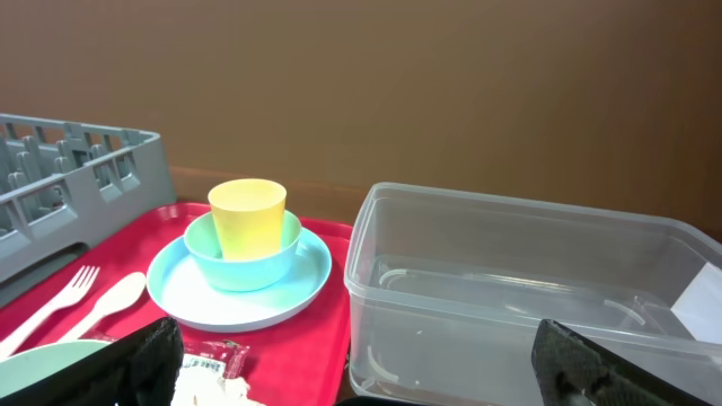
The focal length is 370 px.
Operator: Would the left arm have the shorter reach to the green bowl at [31, 365], if arms stood at the photo's left and right edges?
Robot: yes
Operator: Suppose the white fork at [69, 297] was the goal and the gripper had been traveling to the right as the camera sees it. Has it overshot or stopped short?
Robot: overshot
Operator: Starting from the middle of the photo, should the arm slide right or left to touch the green bowl at [31, 365]?
Robot: left
